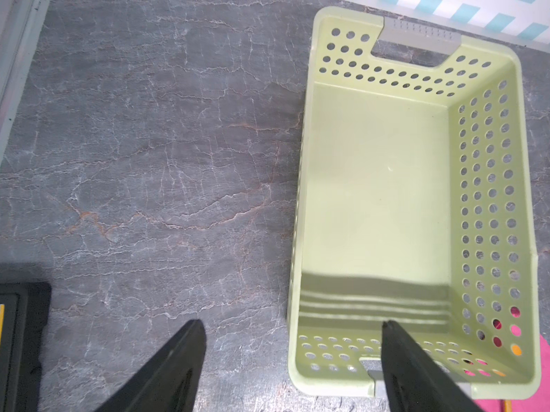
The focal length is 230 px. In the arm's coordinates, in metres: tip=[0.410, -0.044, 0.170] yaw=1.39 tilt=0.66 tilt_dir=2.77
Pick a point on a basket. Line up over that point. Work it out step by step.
Basket: pixel (413, 248)
Spot straight below the gripper: (267, 281)
Gap right in the image ≈ 0.170 m
Gap up in the image ≈ 0.031 m
Image right, in the arm's axes = (cos(yaw), sin(yaw)) = (cos(1.39), sin(1.39)) = (0.180, 0.984)
Image up, in the arm's axes = (-sin(yaw), cos(yaw)) = (-0.984, 0.180)
Move = gap right × image right + gap up × image up = 0.170 × (0.180, 0.984) + 0.031 × (-0.984, 0.180) = (0.000, 0.173) m
Goal = tip + move = (0.410, -0.044) + (0.000, 0.173) = (0.410, 0.129) m
Length of the move = √(0.000² + 0.173²) = 0.173 m
Lined up already (within 0.02 m)? 0.173 ≥ 0.02, so no
